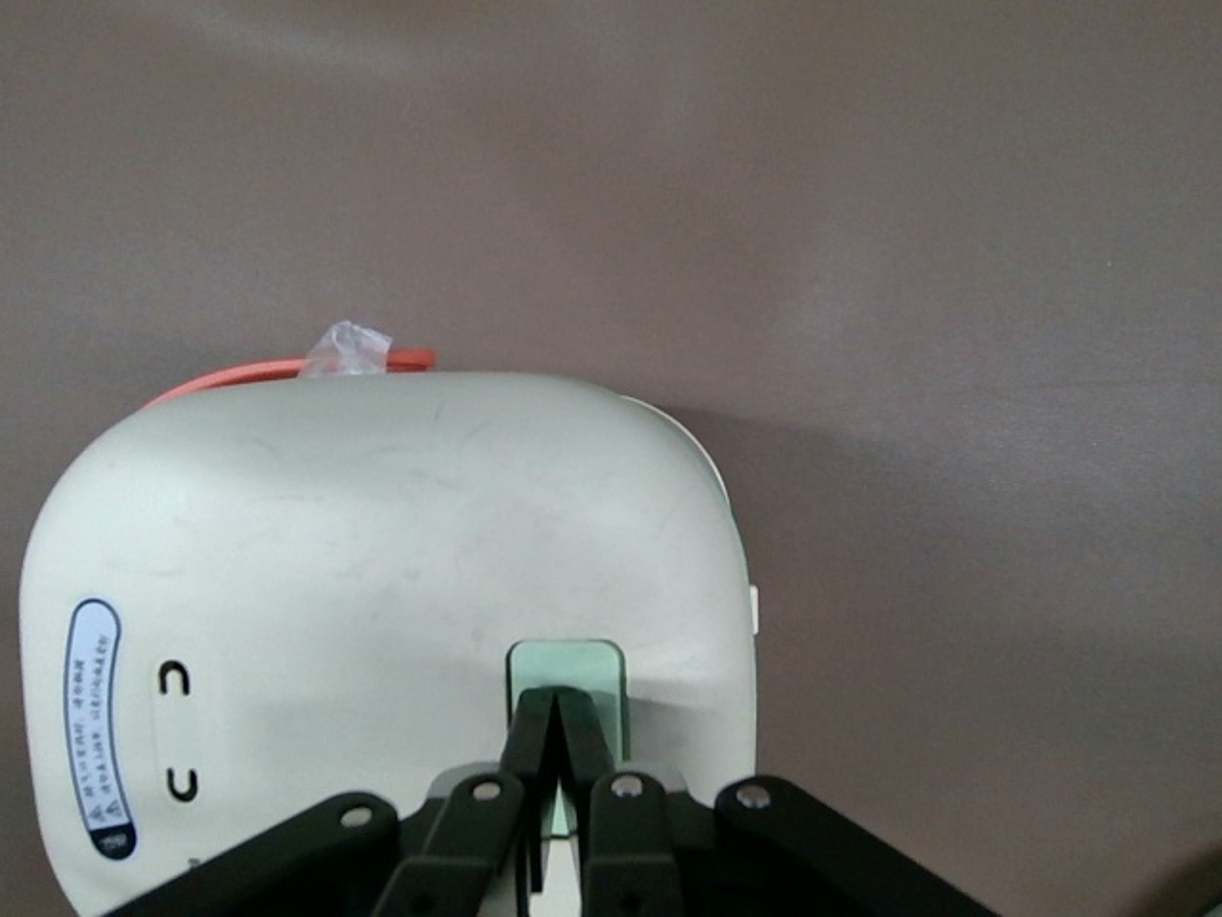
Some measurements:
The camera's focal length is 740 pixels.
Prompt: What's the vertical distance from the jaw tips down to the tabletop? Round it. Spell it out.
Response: Eighteen centimetres.

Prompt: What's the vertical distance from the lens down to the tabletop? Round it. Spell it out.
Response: Thirty-three centimetres.

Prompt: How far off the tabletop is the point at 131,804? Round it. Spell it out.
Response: Eighteen centimetres.

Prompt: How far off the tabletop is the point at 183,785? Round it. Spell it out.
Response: Eighteen centimetres.

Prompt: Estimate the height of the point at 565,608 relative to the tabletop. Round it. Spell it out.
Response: Eighteen centimetres.

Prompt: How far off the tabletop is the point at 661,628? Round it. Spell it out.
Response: Eighteen centimetres.

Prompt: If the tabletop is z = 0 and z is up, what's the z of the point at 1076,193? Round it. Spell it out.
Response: Zero centimetres.

